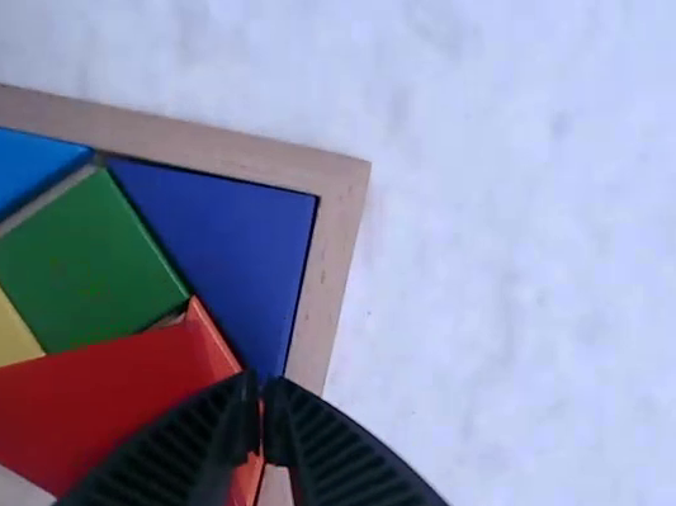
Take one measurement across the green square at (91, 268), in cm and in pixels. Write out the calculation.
Real span ≈ 3.5 cm
Edges: (22, 317), (147, 231)
Apparent span = √((147 − 22)² + (317 − 231)²) = 152 px
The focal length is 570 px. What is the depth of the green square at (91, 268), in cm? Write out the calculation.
Distance from the camera = focal length × real span / apparent span = 570 × 3.5 / 152 = 13.1 cm
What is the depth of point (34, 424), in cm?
12.5
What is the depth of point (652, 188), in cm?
13.8
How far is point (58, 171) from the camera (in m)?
0.128
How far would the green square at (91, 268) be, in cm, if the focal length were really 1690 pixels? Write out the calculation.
Distance from the camera = focal length × real span / apparent span = 1690 × 3.5 / 152 = 38.9 cm
